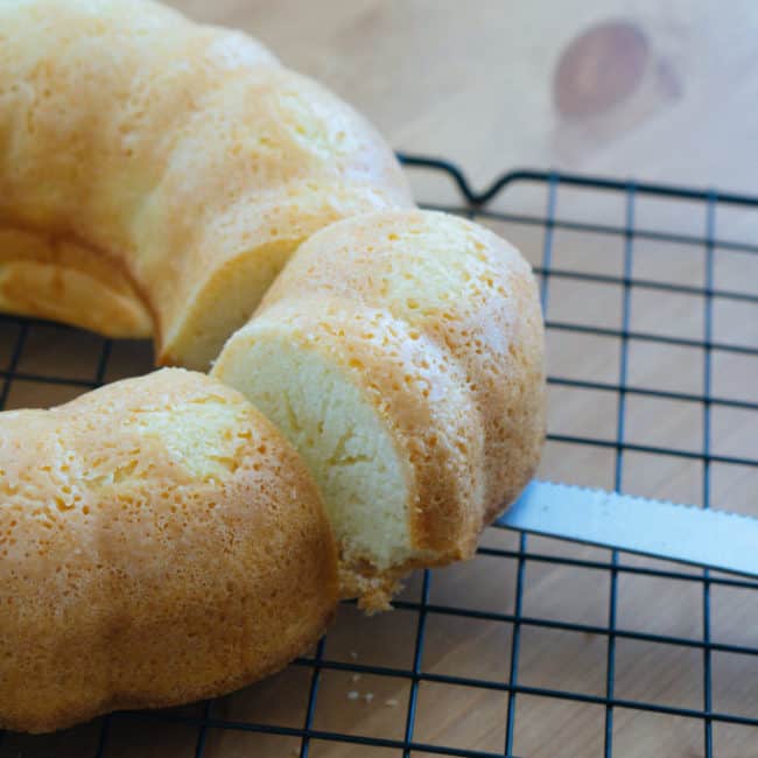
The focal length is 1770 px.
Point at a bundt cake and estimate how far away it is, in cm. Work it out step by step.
Position in the image: (402, 383)
Opposite edges: (385, 211), (385, 603)
Span in the image = 603 - 211 = 392 px
Real span ≈ 8.5 cm
Distance = focal length * real span / span in the image = 1770 * 8.5 / 392 = 38.4 cm
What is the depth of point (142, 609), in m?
0.36
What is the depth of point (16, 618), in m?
0.36
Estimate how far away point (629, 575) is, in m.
0.43
